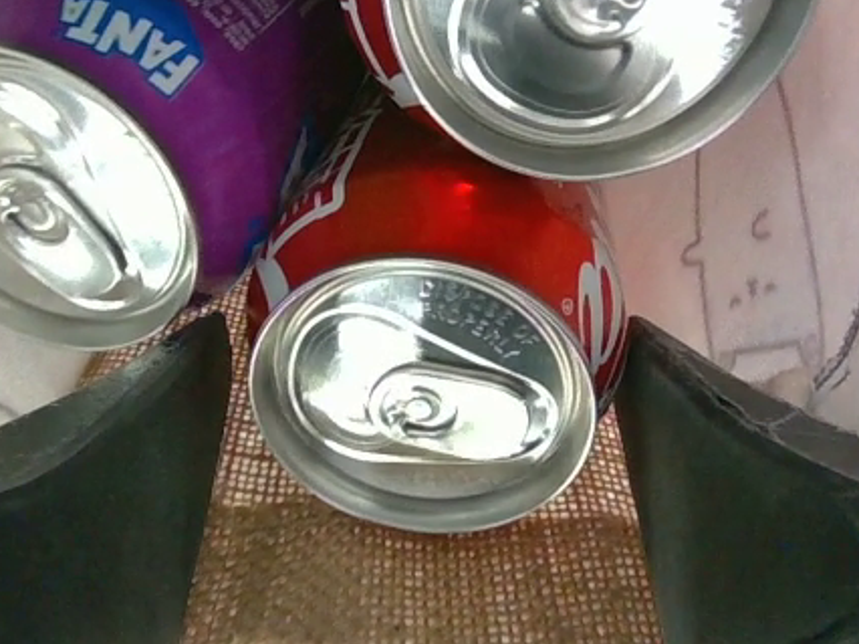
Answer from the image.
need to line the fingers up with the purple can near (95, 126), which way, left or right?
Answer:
Left.
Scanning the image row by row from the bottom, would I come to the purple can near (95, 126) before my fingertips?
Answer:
No.
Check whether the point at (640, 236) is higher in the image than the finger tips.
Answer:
Yes.
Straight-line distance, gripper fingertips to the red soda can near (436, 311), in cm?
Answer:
Approx. 3.8 centimetres.
